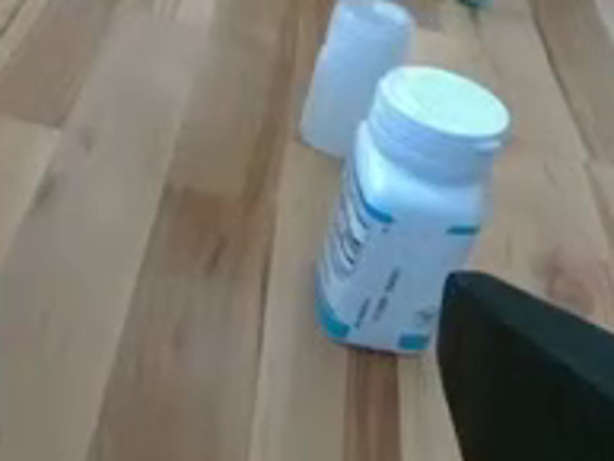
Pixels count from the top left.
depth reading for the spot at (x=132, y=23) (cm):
48
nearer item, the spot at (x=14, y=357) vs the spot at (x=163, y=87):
spot at (x=14, y=357)
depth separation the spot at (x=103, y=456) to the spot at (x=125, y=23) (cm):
20
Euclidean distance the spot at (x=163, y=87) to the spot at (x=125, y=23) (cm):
6
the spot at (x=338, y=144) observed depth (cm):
43
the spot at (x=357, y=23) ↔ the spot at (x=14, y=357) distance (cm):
19
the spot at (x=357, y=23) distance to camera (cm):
41
